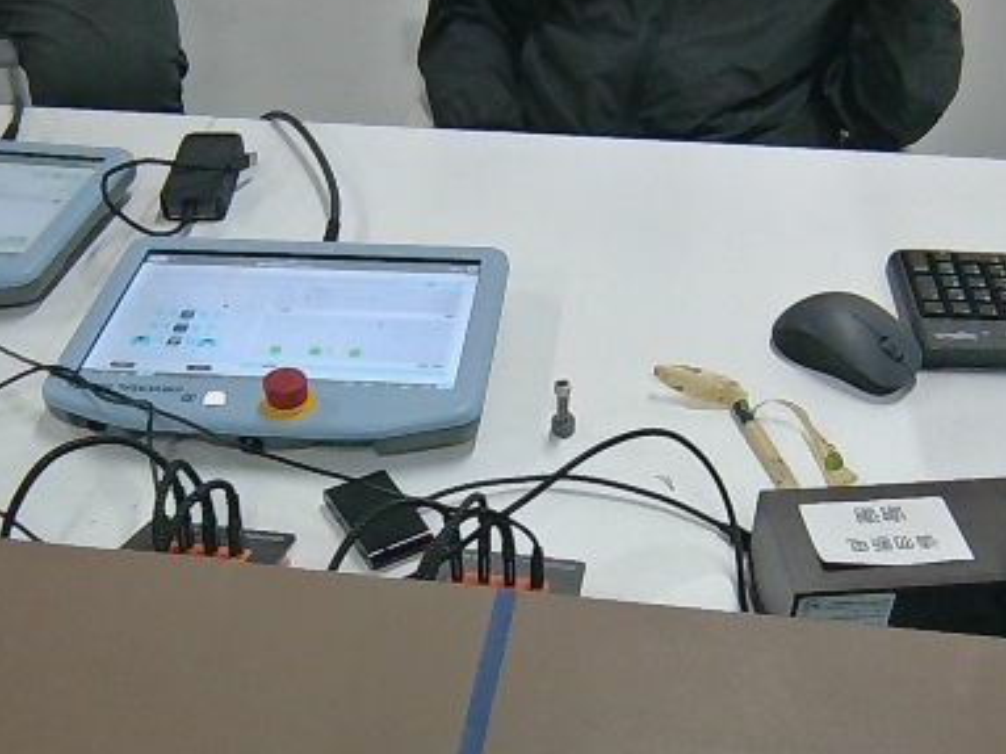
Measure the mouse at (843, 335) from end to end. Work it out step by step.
Physical size ~ 9.9 cm
Edge pixels: (785, 311), (918, 368)
Apparent size = sqrt((918 - 785)**2 + (368 - 311)**2) = 145 px
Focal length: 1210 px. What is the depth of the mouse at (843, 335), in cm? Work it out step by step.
Distance = focal length * physical size / apparent size = 1210 * 9.9 / 145 = 82.6 cm
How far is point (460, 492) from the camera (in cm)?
77.1
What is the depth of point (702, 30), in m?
1.301
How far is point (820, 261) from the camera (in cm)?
96.5
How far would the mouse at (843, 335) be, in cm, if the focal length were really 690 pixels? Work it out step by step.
Distance = focal length * physical size / apparent size = 690 * 9.9 / 145 = 47.1 cm
